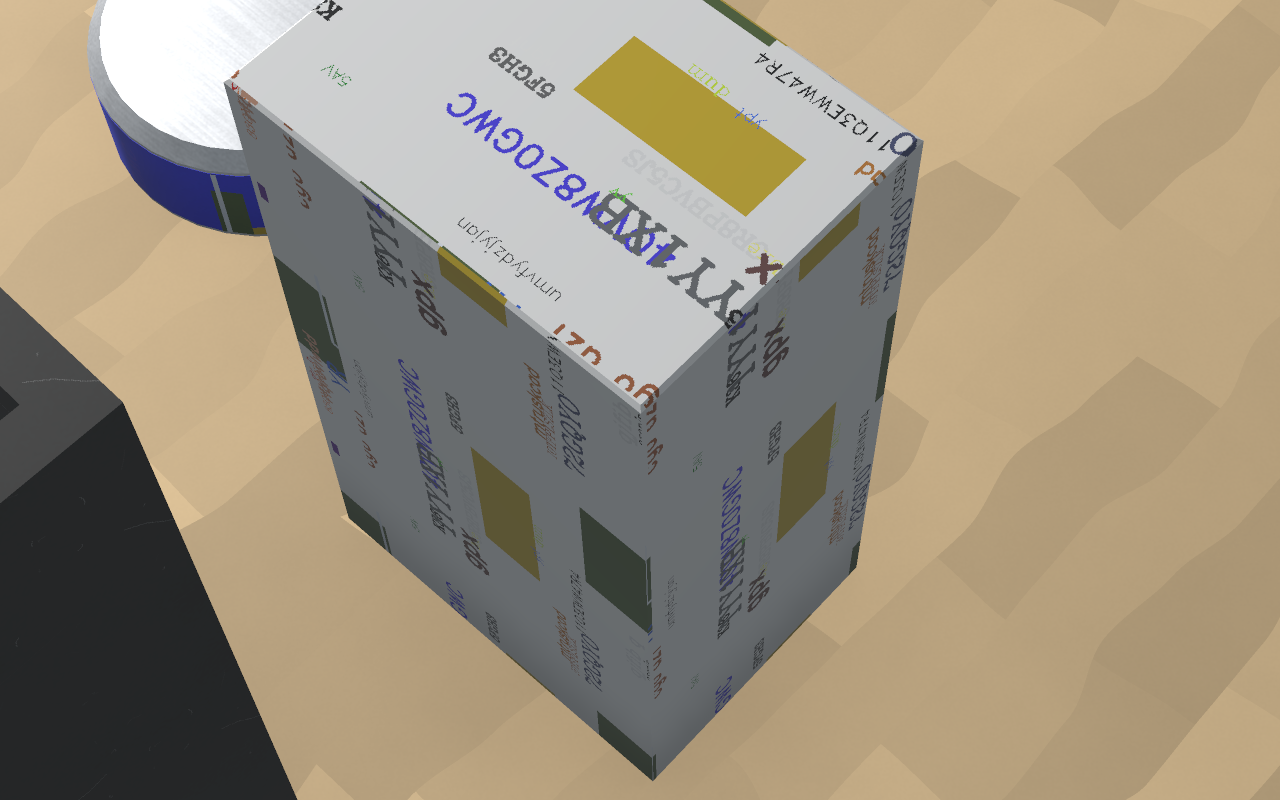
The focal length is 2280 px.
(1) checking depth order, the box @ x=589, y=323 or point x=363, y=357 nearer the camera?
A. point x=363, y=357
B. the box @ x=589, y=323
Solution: B.
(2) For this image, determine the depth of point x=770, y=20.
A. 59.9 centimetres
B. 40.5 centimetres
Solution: A.
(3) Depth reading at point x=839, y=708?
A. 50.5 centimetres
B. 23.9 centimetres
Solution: A.
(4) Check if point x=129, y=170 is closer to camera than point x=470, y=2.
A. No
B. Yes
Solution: A.
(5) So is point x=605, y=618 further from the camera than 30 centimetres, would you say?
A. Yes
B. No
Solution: A.
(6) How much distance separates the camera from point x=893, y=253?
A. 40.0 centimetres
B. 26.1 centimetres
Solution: A.
